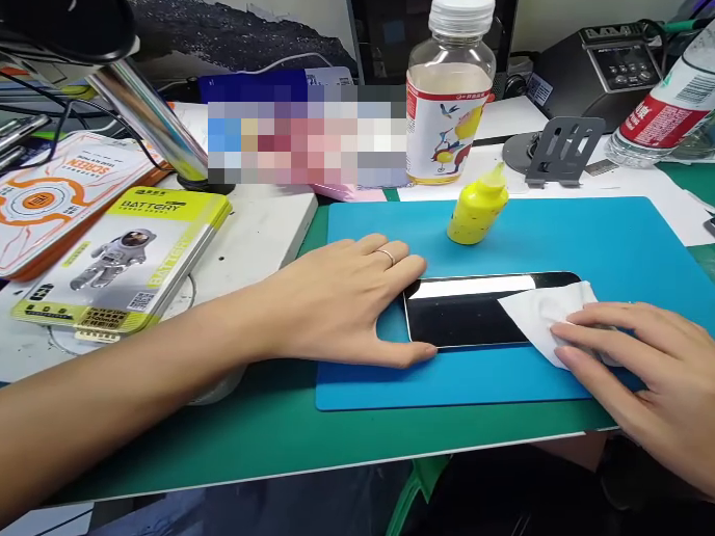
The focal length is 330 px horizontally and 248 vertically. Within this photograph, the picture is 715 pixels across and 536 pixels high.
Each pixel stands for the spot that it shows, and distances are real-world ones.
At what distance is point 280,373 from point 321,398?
0.037 meters

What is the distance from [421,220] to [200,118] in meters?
0.291

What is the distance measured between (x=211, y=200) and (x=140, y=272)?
0.095 metres

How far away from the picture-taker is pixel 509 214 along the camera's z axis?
0.311m

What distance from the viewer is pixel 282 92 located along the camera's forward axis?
15.66 inches

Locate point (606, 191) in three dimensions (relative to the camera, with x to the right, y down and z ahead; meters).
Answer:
(0.262, -0.106, 0.312)

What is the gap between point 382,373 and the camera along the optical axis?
23.3cm

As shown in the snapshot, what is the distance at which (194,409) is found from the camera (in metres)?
0.244

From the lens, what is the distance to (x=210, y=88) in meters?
0.396

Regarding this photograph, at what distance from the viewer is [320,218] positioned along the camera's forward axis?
320mm

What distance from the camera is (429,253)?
300 mm

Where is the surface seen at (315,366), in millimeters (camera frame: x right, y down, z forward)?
(-27, 91, 242)

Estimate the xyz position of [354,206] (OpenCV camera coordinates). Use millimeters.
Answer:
(-1, -80, 320)

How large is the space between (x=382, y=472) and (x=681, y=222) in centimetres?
97.7

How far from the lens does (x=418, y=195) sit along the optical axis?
13.00 inches

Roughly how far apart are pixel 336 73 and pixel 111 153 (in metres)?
0.281

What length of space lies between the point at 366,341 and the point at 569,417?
147 millimetres

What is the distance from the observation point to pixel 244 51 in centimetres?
40.2
